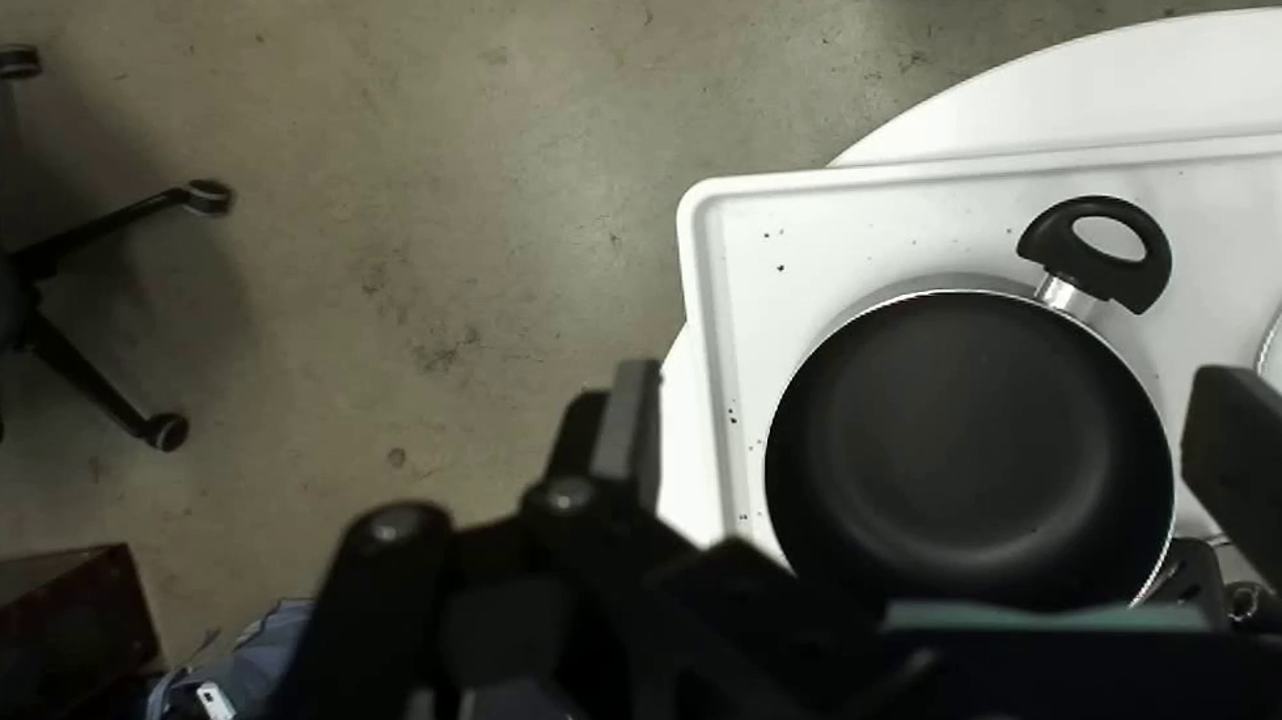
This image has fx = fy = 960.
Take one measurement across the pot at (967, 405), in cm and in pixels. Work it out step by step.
Real size ≈ 24.0 cm
Edge pixels: (780, 407), (1152, 402)
Size in pixels = √((1152 − 780)² + (407 − 402)²) = 372 px
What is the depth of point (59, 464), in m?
2.019
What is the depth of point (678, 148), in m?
1.578
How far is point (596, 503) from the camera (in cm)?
11.3
